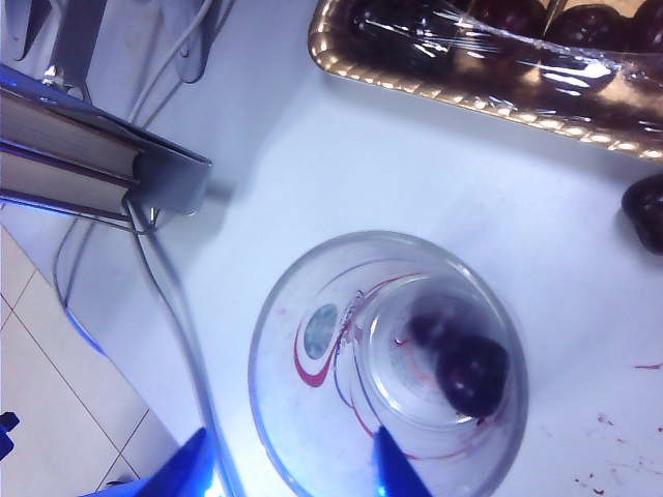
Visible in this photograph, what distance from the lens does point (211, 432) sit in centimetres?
25.1

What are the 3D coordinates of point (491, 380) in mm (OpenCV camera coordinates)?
(61, 53, 189)

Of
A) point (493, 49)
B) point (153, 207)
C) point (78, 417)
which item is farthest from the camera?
point (78, 417)

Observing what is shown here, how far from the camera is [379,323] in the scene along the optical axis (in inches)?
8.45

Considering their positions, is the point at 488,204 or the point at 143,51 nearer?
the point at 488,204

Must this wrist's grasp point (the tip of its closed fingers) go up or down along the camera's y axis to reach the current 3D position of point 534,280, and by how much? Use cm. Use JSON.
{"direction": "up", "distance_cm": 2.3}

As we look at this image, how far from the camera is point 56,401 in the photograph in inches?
52.70

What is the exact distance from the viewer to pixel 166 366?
26.8 cm

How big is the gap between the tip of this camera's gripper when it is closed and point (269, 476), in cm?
16.1

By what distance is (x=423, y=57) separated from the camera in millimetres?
203

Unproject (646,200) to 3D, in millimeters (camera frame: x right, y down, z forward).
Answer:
(108, -16, 165)

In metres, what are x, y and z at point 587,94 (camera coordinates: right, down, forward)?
(0.093, -0.057, 0.176)

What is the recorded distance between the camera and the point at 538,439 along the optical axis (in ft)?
0.623

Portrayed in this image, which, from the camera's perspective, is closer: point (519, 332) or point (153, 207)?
point (519, 332)

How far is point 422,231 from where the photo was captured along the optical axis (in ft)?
0.715

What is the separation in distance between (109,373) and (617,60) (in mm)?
1360

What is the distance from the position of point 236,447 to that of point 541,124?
20.8 cm

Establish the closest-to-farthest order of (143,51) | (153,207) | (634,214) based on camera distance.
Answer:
1. (634,214)
2. (153,207)
3. (143,51)

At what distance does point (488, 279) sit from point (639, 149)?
7.4 cm

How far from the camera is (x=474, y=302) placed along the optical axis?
0.662 ft

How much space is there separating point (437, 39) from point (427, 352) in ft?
0.440

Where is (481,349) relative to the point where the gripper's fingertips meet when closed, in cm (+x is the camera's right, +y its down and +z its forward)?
(6.8, 0.5, 9.8)

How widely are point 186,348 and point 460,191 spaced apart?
0.556 feet

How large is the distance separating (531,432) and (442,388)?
0.124 feet

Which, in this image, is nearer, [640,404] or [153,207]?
[640,404]

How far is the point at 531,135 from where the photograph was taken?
0.205 metres

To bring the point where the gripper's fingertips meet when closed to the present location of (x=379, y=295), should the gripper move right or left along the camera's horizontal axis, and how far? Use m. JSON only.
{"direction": "right", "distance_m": 0.028}
